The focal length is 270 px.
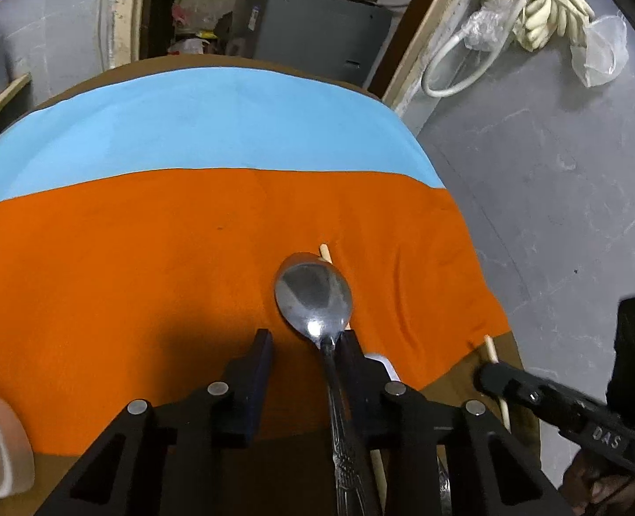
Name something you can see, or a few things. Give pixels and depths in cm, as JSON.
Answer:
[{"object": "spoon", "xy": [314, 298], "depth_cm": 12.6}, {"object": "orange cloth", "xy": [133, 247], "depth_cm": 11.4}]

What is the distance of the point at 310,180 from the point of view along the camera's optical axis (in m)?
0.180

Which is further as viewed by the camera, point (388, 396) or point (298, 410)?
point (298, 410)

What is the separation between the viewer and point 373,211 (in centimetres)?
18.7

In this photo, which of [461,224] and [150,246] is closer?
[150,246]

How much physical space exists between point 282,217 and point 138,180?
92mm

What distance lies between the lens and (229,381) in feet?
0.266

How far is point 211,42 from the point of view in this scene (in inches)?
41.21

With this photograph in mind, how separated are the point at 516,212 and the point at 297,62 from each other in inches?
33.64

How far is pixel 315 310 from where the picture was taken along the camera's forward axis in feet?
0.405

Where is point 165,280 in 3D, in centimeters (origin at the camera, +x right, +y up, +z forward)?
(-7.1, -1.0, 11.3)

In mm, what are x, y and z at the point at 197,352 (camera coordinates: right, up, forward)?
(-52, -41, 104)

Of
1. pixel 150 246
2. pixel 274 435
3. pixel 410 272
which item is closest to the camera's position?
pixel 274 435

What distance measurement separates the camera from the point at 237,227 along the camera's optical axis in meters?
0.142

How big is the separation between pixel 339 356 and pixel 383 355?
3.5 cm

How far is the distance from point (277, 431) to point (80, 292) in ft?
0.370

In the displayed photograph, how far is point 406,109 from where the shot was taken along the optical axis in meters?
0.693

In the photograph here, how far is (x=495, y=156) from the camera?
1.813 feet
